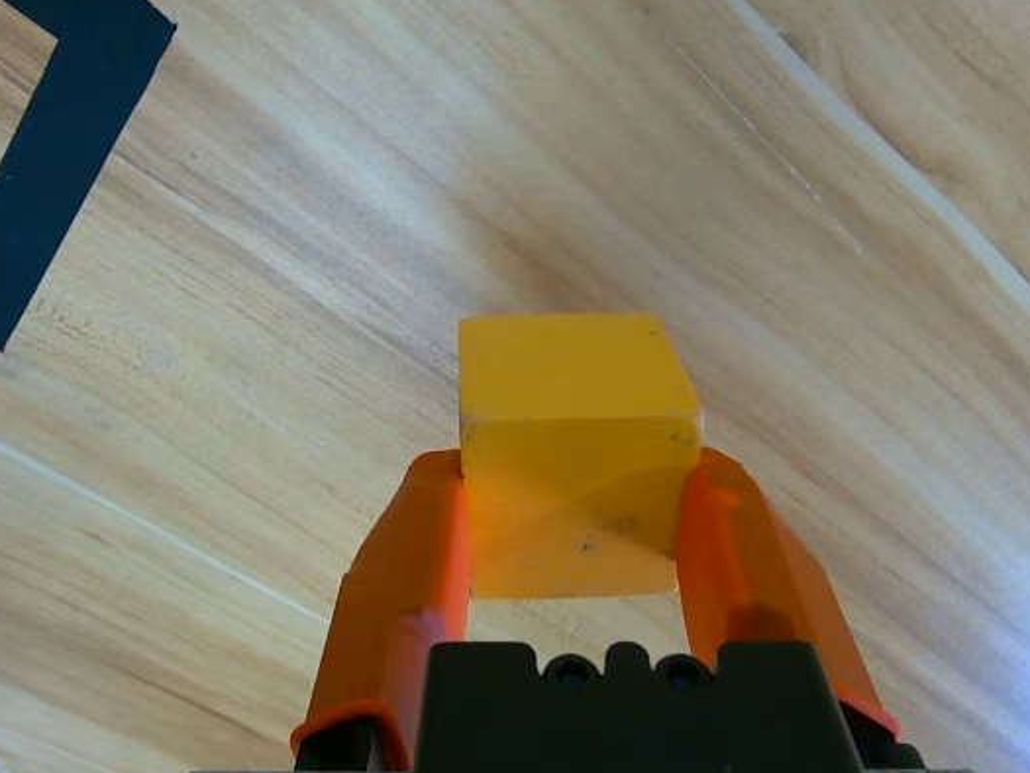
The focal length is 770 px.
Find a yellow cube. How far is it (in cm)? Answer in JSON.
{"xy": [581, 407], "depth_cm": 12.8}
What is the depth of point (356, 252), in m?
0.203
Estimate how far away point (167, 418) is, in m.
0.222
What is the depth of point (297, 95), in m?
0.184
